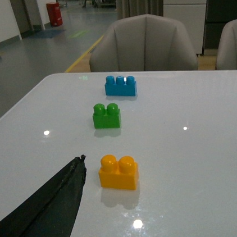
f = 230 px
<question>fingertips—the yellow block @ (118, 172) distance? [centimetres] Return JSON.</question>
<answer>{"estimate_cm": 29.6}</answer>
